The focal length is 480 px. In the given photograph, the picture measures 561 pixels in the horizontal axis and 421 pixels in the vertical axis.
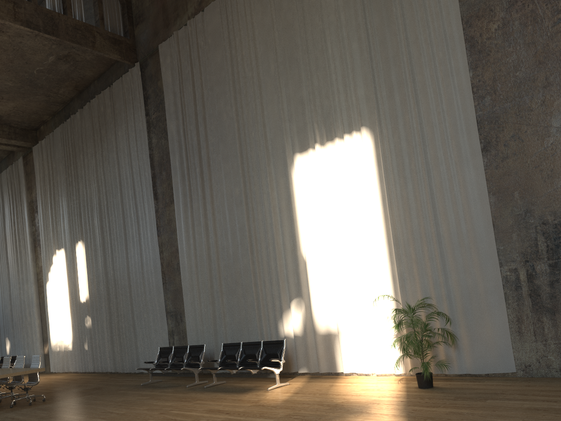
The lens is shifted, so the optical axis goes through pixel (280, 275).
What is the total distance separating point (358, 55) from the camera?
8619 millimetres

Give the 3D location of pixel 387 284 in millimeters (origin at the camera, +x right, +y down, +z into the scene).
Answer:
(1840, 148, 8314)

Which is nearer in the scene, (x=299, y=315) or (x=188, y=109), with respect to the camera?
(x=299, y=315)

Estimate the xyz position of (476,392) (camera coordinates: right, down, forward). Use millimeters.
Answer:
(2614, 1555, 6426)

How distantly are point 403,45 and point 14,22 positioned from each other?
9.20 meters

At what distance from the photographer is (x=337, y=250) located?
9.09m

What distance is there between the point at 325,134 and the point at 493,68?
3.06 meters

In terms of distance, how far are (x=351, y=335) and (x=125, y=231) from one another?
824 cm

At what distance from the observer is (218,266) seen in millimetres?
11302

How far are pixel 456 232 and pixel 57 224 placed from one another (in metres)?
14.6

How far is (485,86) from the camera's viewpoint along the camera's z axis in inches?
288

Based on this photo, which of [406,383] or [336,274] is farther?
[336,274]

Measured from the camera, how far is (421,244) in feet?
25.9

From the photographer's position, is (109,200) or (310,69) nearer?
(310,69)

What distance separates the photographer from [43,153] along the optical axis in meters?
17.9

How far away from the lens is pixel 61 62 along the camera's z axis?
14.2 metres

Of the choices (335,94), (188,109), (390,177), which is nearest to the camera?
(390,177)

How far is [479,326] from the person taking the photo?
288 inches

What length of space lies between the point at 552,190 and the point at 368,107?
3.38 metres

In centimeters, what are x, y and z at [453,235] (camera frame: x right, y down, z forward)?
(271, -63, 751)

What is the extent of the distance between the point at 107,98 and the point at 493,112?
11.6 meters

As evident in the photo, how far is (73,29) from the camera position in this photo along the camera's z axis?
1243 cm

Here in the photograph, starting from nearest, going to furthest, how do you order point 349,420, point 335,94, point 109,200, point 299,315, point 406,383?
point 349,420 → point 406,383 → point 335,94 → point 299,315 → point 109,200
